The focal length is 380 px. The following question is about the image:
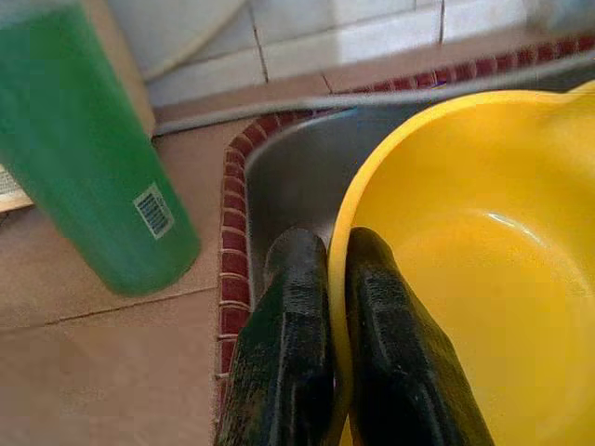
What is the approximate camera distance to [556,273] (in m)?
0.130

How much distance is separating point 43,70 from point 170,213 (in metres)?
0.085

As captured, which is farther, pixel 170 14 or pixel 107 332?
pixel 170 14

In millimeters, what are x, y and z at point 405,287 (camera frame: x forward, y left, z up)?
(71, -20, -12)

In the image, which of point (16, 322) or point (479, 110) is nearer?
point (479, 110)

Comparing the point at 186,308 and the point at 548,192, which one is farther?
the point at 186,308

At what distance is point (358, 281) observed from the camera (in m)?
0.072

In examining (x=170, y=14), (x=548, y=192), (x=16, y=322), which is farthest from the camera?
(x=170, y=14)

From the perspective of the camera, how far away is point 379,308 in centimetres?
6.5

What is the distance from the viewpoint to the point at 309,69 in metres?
0.396

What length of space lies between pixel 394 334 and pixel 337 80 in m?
0.351

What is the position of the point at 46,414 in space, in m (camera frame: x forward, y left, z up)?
(0.168, 0.114, -0.086)

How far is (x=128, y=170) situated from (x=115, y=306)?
0.269 feet

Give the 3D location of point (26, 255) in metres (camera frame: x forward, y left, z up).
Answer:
(0.250, 0.182, -0.023)

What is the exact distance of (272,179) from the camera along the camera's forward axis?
1.072 feet

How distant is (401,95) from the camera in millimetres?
331

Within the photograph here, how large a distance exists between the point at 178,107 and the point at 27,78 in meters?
0.262

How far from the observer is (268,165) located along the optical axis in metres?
0.323

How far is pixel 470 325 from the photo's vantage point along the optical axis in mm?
126

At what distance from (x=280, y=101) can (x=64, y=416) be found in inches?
10.85

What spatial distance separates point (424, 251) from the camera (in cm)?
13.1

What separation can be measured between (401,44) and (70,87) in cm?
34.4

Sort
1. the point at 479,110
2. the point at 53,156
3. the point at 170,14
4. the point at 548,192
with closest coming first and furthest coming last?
the point at 479,110 < the point at 548,192 < the point at 53,156 < the point at 170,14
